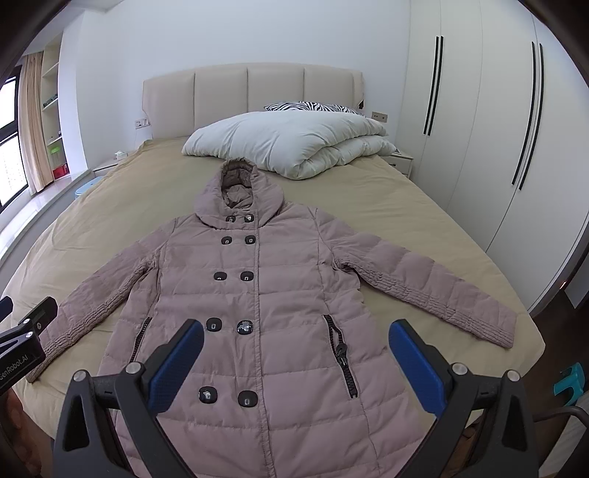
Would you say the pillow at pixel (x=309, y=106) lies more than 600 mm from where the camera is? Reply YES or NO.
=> YES.
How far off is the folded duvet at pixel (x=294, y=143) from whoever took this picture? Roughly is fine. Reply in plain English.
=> The estimated depth of the folded duvet at pixel (x=294, y=143) from the camera is 745 mm.
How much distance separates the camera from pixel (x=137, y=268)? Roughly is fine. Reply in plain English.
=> The distance between the lens and pixel (x=137, y=268) is 360 mm.
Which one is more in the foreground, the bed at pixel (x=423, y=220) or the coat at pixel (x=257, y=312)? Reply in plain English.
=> Between the bed at pixel (x=423, y=220) and the coat at pixel (x=257, y=312), the one more in the foreground is the coat.
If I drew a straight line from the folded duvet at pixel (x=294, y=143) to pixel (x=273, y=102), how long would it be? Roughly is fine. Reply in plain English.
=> The Euclidean distance from the folded duvet at pixel (x=294, y=143) to pixel (x=273, y=102) measures 1076 mm.
